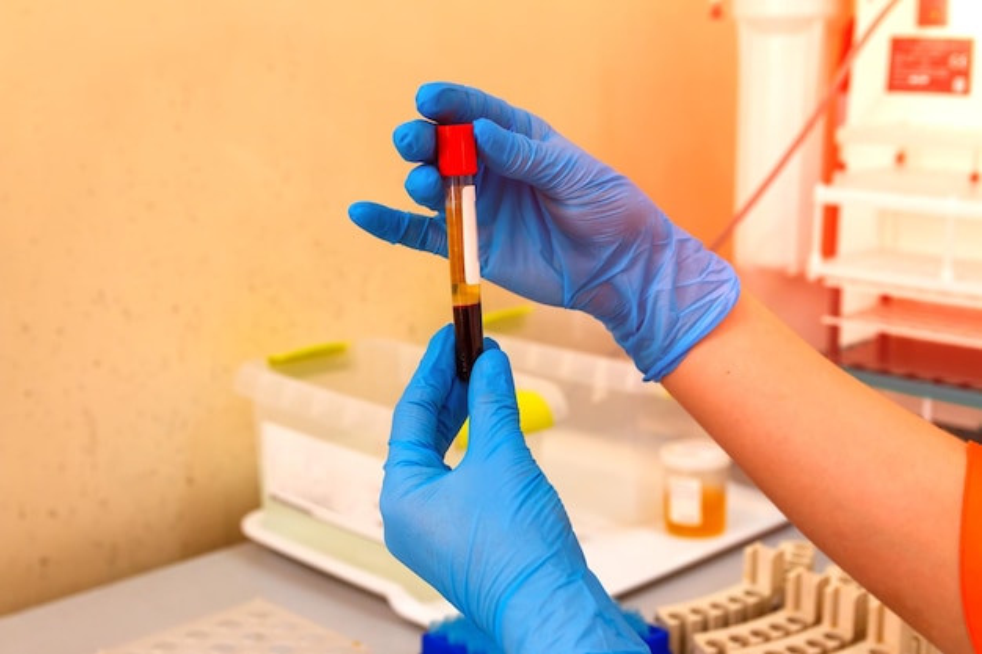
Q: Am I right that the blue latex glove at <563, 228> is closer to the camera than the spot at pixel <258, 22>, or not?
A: yes
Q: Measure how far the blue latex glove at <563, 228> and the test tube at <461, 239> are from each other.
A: 6.4 cm
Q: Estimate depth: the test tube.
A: 84.4 cm
